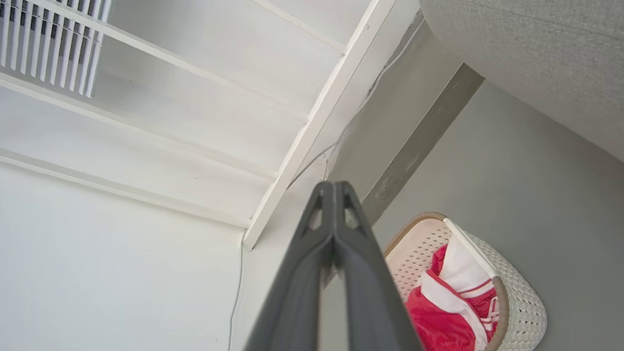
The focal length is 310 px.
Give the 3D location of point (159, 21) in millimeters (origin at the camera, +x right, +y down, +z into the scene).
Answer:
(-412, -417, 821)

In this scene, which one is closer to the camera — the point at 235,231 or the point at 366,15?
the point at 366,15

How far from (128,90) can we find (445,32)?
0.880m

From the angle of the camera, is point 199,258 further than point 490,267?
Yes

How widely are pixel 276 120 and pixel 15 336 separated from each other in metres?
0.864

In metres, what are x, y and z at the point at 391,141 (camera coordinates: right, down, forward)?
(0.198, -0.085, 0.753)

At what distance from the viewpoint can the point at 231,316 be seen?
0.932m

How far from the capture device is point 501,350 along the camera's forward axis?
1.057 feet

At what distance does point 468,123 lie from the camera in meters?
0.634

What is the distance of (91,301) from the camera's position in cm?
78.9

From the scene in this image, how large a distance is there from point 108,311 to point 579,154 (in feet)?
3.473

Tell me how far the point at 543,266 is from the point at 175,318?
34.60 inches

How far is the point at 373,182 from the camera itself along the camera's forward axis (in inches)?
30.01

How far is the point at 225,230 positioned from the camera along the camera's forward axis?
3.157ft

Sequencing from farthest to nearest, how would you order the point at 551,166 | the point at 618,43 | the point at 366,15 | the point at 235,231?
the point at 235,231
the point at 366,15
the point at 551,166
the point at 618,43

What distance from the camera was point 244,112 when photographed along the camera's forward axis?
3.269 ft

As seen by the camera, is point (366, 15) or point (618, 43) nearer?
point (618, 43)

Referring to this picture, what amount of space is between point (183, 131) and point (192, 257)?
0.387 meters

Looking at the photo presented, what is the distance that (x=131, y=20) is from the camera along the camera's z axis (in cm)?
79.7

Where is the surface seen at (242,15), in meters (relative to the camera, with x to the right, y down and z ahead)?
(-0.195, -0.448, 0.849)

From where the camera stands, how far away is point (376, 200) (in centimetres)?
77.7

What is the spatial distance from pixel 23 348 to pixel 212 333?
0.438 m

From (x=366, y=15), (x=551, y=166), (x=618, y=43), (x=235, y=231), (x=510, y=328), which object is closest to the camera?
(x=618, y=43)
